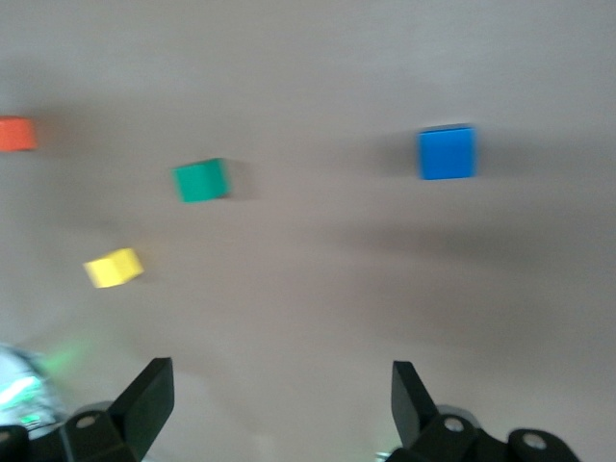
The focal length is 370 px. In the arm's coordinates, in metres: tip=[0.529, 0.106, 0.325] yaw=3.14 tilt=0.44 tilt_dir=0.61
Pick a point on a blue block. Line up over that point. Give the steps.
Blue block: pixel (448, 149)
Where the gripper would land: (395, 190)
Offset right in the picture ≈ 0.055 m
Offset up in the picture ≈ 0.058 m
Picture right, in the arm's axes = (cos(yaw), sin(yaw)) = (cos(3.14), sin(3.14)) = (-1.000, 0.002)
Picture up, in the arm's axes = (-sin(yaw), cos(yaw)) = (-0.002, -1.000)
Move = offset right · picture right + offset up · picture up = 0.055 · (-1.000, 0.002) + 0.058 · (-0.002, -1.000) = (-0.055, -0.058) m
Goal = tip + move = (0.529, 0.106) + (-0.055, -0.058) = (0.474, 0.048) m
Length of the move = √((-0.055)² + (-0.058)²) = 0.080 m
Lined up before the move (within 0.02 m)? 0.080 ≥ 0.02, so no
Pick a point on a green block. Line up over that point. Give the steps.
Green block: pixel (202, 180)
Where the gripper would land: (395, 190)
Offset right in the picture ≈ -0.244 m
Offset up in the picture ≈ 0.006 m
Picture right, in the arm's axes = (cos(yaw), sin(yaw)) = (cos(3.14), sin(3.14)) = (-1.000, 0.002)
Picture up, in the arm's axes = (-sin(yaw), cos(yaw)) = (-0.002, -1.000)
Move = offset right · picture right + offset up · picture up = -0.244 · (-1.000, 0.002) + 0.006 · (-0.002, -1.000) = (0.244, -0.006) m
Goal = tip + move = (0.529, 0.106) + (0.244, -0.006) = (0.773, 0.100) m
Length of the move = √(0.244² + (-0.006)²) = 0.244 m
Lined up before the move (within 0.02 m)? 0.244 ≥ 0.02, so no
